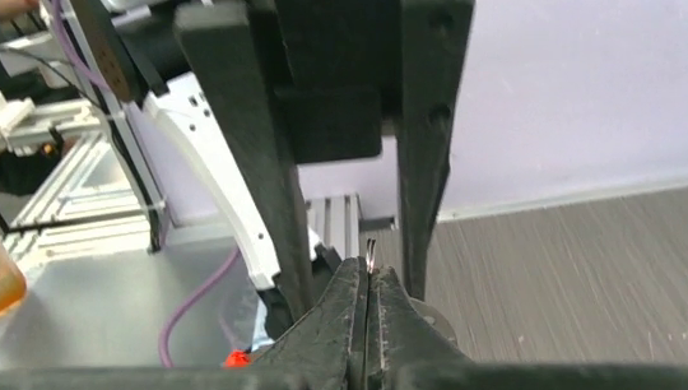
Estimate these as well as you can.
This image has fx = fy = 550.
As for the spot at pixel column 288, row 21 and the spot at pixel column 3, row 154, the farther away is the spot at pixel column 3, row 154.
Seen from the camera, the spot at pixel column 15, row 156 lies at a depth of 1257 millimetres.
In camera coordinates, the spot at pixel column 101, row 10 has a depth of 438 millimetres.
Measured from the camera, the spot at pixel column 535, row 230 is 710 millimetres away.
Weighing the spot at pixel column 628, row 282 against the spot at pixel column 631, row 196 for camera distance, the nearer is the spot at pixel column 628, row 282.
